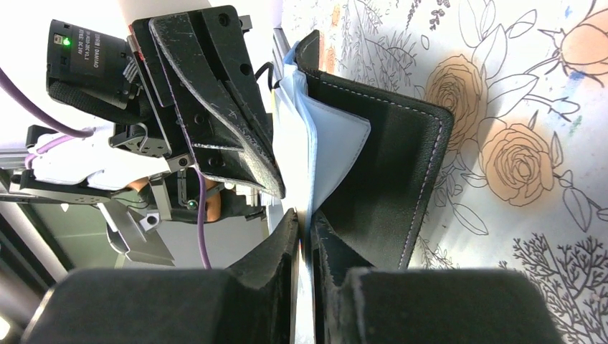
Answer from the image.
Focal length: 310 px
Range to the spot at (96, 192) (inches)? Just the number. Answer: 18.6
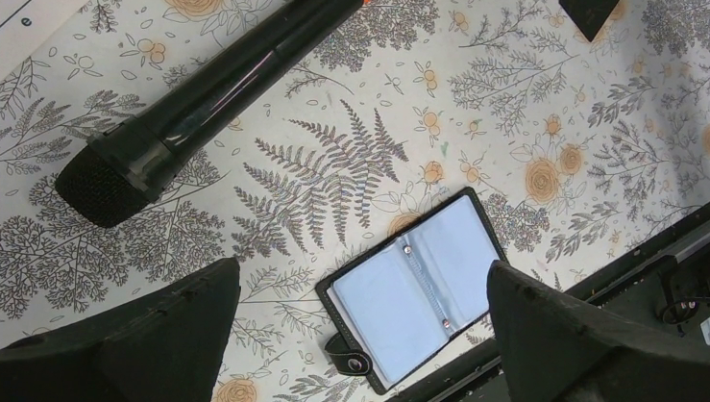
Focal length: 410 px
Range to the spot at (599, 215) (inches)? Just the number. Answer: 15.9
